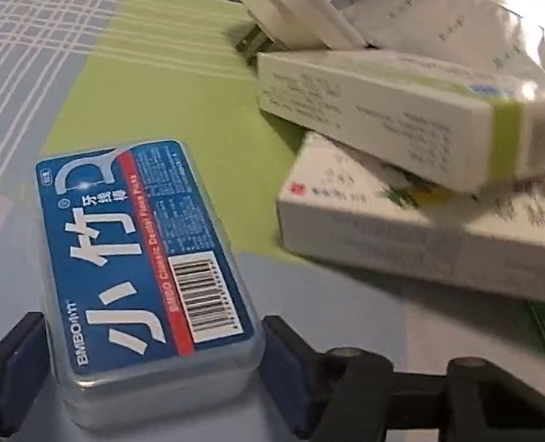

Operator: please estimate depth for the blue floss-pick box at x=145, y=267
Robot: 14.4 cm
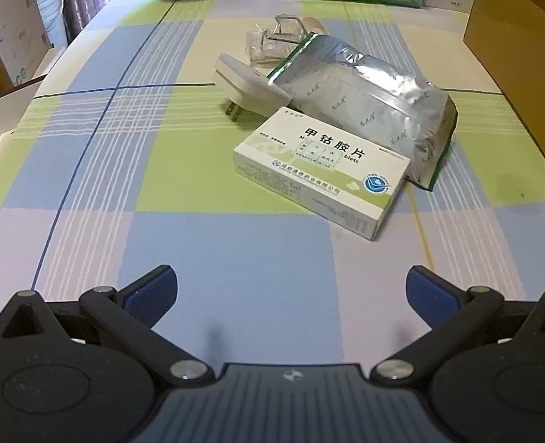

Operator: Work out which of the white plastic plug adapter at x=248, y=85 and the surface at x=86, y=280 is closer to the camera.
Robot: The surface at x=86, y=280
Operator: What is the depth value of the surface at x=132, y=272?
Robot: 22.8 cm
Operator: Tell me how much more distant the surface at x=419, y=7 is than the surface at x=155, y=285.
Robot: 37.0 cm
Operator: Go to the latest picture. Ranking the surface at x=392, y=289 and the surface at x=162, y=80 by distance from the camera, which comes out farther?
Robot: The surface at x=162, y=80
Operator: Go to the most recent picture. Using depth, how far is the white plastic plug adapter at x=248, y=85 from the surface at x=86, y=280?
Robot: 19.6 cm
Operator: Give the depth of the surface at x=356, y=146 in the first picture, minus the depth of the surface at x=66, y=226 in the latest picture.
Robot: -5.8 cm
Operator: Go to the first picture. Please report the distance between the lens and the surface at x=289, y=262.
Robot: 20.1 cm
